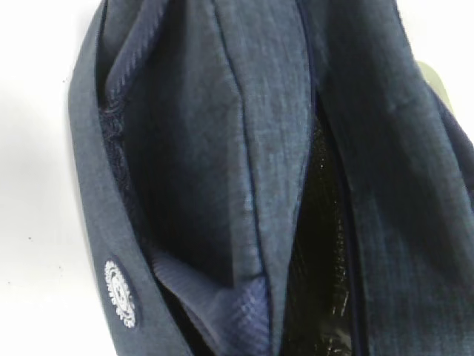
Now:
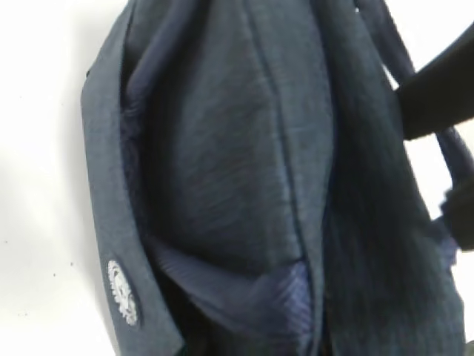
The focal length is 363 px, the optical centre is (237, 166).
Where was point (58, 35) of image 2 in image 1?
out of view
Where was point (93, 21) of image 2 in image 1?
out of view
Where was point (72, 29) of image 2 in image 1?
out of view
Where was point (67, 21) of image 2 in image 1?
out of view
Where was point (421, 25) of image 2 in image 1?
out of view
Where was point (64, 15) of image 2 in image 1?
out of view
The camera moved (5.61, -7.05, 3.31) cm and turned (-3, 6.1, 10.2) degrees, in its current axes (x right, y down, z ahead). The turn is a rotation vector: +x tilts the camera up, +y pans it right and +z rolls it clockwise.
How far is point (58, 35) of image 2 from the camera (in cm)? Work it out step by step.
Match in image 1: out of view, so can't triangulate
Estimated depth ≈ 29.2 cm
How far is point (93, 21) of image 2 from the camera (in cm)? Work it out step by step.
Match in image 1: out of view, so can't triangulate
Estimated depth ≈ 30.4 cm
